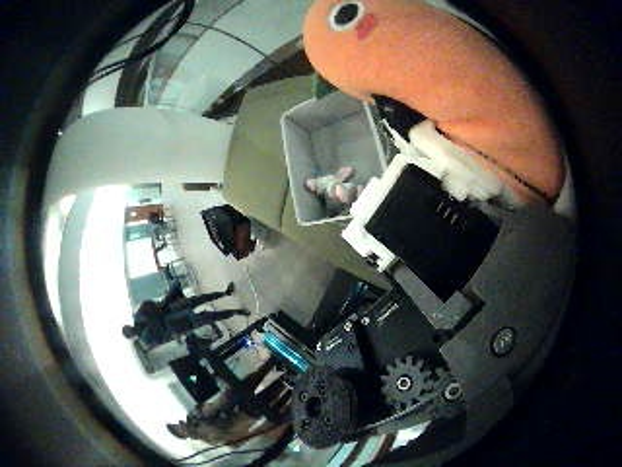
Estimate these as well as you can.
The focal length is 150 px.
Relative to the camera, the surface at column 273, row 199 sits at a depth of 0.656 metres.
Of the surface at column 230, row 320 and the surface at column 187, row 193, the one sitting further away is the surface at column 187, row 193.
The distance between the lens and the surface at column 236, row 154 is 0.763 metres.
